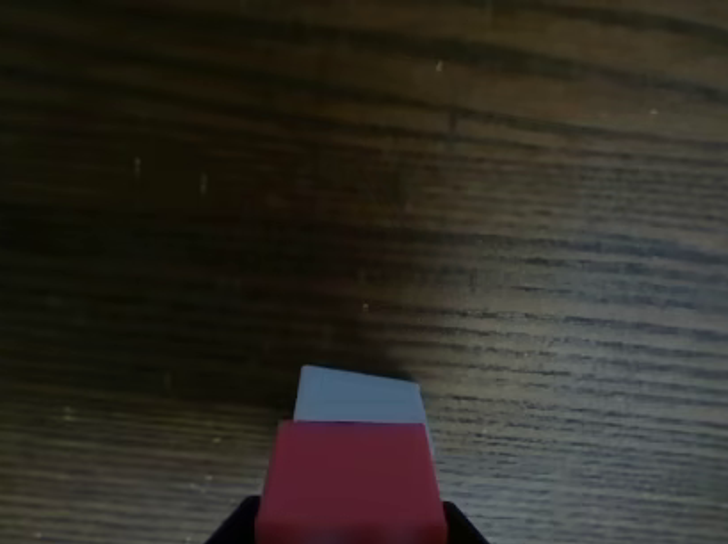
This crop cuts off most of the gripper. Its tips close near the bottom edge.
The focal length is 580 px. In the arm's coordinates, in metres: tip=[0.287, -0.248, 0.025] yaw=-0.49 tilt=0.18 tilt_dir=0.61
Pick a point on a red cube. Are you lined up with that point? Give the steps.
Red cube: pixel (351, 495)
Where the gripper would land: (343, 534)
Gap right in the image ≈ 0.000 m
Gap up in the image ≈ 0.016 m
Image right, in the arm's axes = (cos(yaw), sin(yaw)) = (cos(-0.49), sin(-0.49)) = (0.882, -0.471)
Image up, in the arm's axes = (-sin(yaw), cos(yaw)) = (0.471, 0.882)
Move = gap right × image right + gap up × image up = 0.000 × (0.882, -0.471) + 0.016 × (0.471, 0.882) = (0.008, 0.014) m
Goal = tip + move = (0.287, -0.248) + (0.008, 0.014) = (0.295, -0.234) m
Length of the move = √(0.008² + 0.014²) = 0.016 m
Lined up (within 0.02 m)? 0.016 < 0.02, so yes
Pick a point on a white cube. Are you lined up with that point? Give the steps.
White cube: pixel (358, 400)
Where the gripper would land: (343, 534)
Gap right in the image ≈ 0.004 m
Gap up in the image ≈ 0.012 m
Image right, in the arm's axes = (cos(yaw), sin(yaw)) = (cos(-0.49), sin(-0.49)) = (0.882, -0.471)
Image up, in the arm's axes = (-sin(yaw), cos(yaw)) = (0.471, 0.882)
Move = gap right × image right + gap up × image up = 0.004 × (0.882, -0.471) + 0.012 × (0.471, 0.882) = (0.009, 0.009) m
Goal = tip + move = (0.287, -0.248) + (0.009, 0.009) = (0.296, -0.239) m
Length of the move = √(0.009² + 0.009²) = 0.013 m
Lined up (within 0.02 m)? 0.013 < 0.02, so yes
